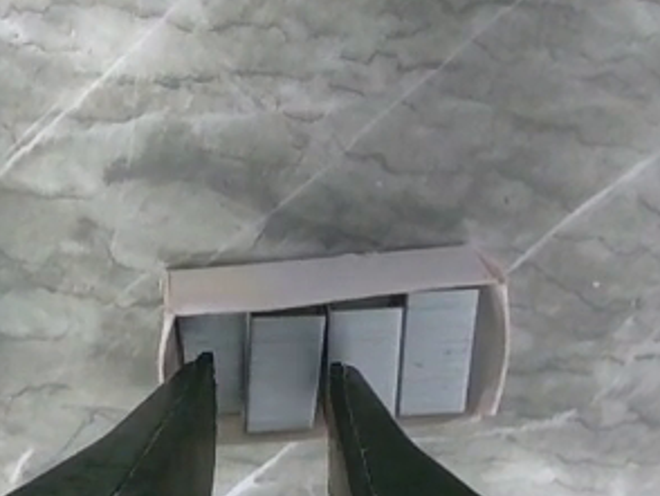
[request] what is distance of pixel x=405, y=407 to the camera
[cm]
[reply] 16.0cm from the camera.
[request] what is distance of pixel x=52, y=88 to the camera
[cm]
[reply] 13.2cm from the camera.
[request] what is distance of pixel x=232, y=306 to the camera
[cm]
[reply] 14.6cm from the camera.
